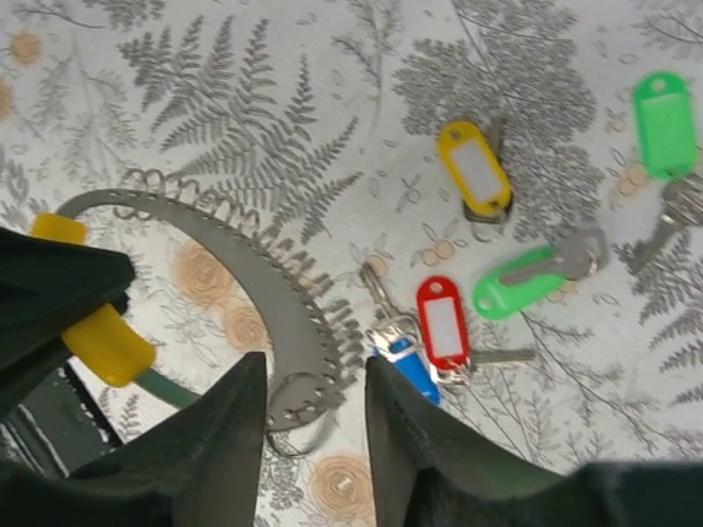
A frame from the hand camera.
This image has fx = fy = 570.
is the yellow-tagged key located at 475,168 less than 3.8 cm across
Yes

which way should the yellow-tagged key located at 475,168 move sideways to be horizontally centered in the image? one word please.
Left

For grasp planning: is the width of the red-tagged key located at 439,301 more than 5 cm?
No

To move the yellow-tagged key located at 475,168 onto the spot where the blue-tagged key located at 394,338 is, which way and how far in camera left/right, up/down and forward/back?
4 cm to the left, 8 cm down and 3 cm forward

Please state how far the blue-tagged key located at 394,338 has to travel left/right, up/down and forward/back, in directions relative to the camera, to get to the red-tagged key located at 439,301.
2 cm to the right, 2 cm up and 1 cm back

